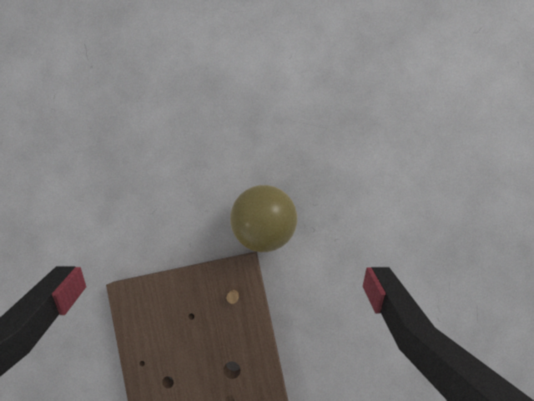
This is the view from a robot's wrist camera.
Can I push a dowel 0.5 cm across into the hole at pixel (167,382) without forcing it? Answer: Yes
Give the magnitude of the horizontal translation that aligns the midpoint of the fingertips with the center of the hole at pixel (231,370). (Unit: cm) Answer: 11.8 cm
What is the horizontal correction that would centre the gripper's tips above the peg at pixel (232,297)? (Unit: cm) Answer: 5.4 cm
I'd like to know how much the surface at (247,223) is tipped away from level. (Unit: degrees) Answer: 25 degrees
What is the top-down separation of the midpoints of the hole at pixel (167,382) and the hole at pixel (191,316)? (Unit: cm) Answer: 6.1 cm
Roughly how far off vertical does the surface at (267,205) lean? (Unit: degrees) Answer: 67 degrees
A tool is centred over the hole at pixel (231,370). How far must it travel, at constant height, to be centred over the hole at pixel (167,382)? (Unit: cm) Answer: 5.8 cm
